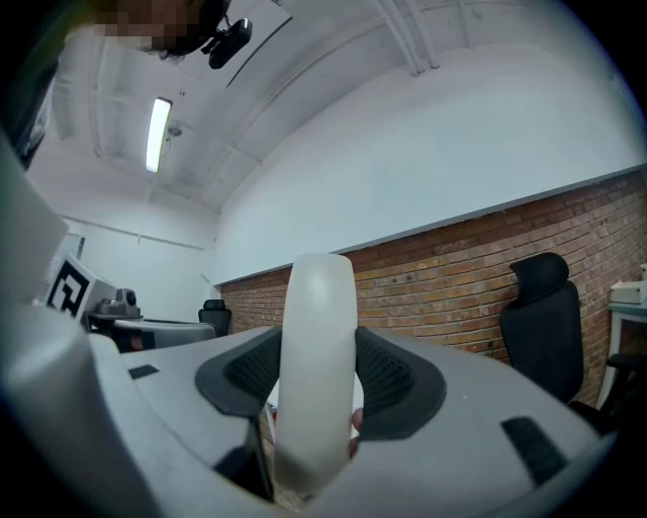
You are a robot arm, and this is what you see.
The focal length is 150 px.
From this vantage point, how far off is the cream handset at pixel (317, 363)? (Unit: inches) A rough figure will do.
Roughly 3in from the viewpoint.

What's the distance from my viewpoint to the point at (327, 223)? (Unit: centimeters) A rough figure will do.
Somewhere near 101cm.

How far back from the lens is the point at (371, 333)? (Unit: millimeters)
Around 80mm.

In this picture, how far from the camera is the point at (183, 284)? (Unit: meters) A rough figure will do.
Around 2.15m.

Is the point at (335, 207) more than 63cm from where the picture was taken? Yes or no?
Yes.

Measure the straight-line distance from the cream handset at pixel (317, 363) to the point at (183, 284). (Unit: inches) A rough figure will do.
Around 129in, point to point.

